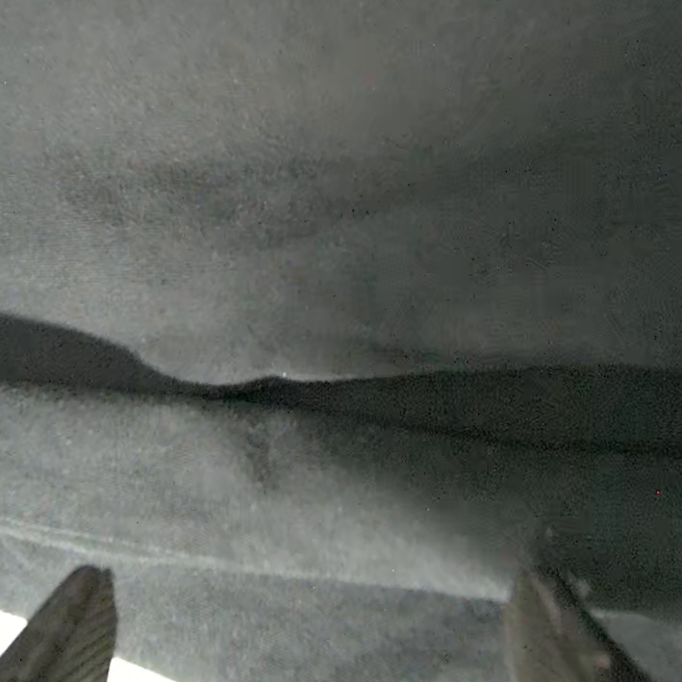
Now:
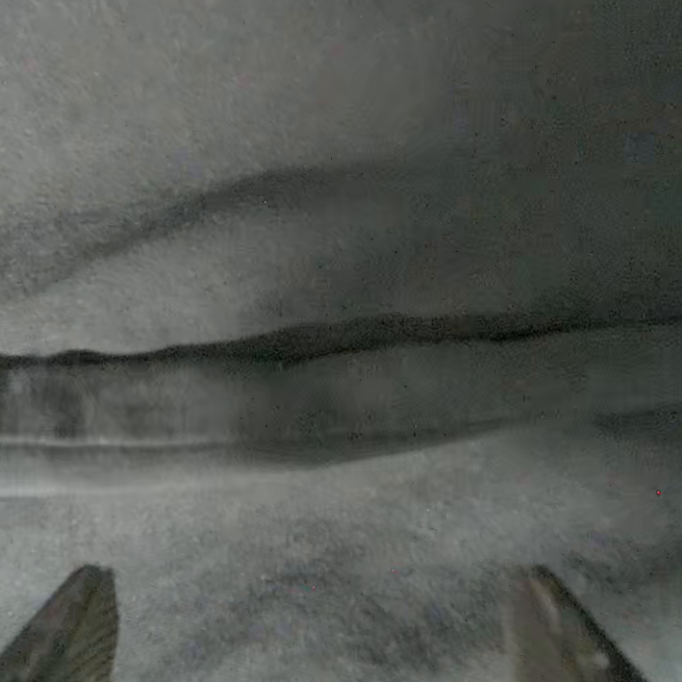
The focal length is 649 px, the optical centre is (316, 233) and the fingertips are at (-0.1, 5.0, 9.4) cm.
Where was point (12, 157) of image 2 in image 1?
[245, 89]
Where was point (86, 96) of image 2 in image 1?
[343, 28]
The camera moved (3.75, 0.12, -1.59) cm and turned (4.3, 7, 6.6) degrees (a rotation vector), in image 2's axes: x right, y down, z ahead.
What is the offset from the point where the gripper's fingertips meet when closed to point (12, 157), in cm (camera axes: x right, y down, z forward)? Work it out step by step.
In image 1: (245, 89)
Lens distortion: small
With the camera's turn undone = (245, 89) rotated by (-4.3, -7, -6.6) degrees = (151, 150)
Parallax in x = 151 - 12 = 139 px
Pixels from centre = 151 - 316 = -165 px
Depth = (focal length × move right - pixels from centre × move ahead) / parallax = (649 × 3.75 - (-165) × (-1.59)) / 139 = (2433.75 - 262.35) / 139 = 2171.4 / 139 = 15.6 cm
Right of the camera = (x - centre x) × depth / focal length = (12 - 316) × 15.6 / 649 = -7.3 cm
Down from the camera = (y - centre y) × depth / focal length = (157 - 233) × 15.6 / 649 = -1.8 cm
From the fingertips = (right, down, depth) - fingertips = (-7.3, -1.8, 15.6) - (-0.1, 5.0, 9.4) = (-7.2, -6.8, 6.2) cm
Between the fingers? no
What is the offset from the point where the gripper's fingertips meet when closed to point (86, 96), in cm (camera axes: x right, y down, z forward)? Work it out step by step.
In image 1: (343, 28)
Lens distortion: small
With the camera's turn undone = (343, 28) rotated by (-4.3, -7, -6.6) degrees = (243, 82)
Parallax in x = 243 - 86 = 157 px
Pixels from centre = 243 - 316 = -73 px
Depth = (focal length × move right - pixels from centre × move ahead) / parallax = (649 × 3.75 - (-73) × (-1.59)) / 157 = (2433.75 - 116.07) / 157 = 2317.68 / 157 = 14.8 cm
Right of the camera ≈ -5.2 cm
Down from the camera ≈ -2.9 cm
From the fingertips = (right, down, depth) - fingertips = (-5.2, -2.9, 14.8) - (-0.1, 5.0, 9.4) = (-5.1, -7.9, 5.4) cm
Between the fingers? no
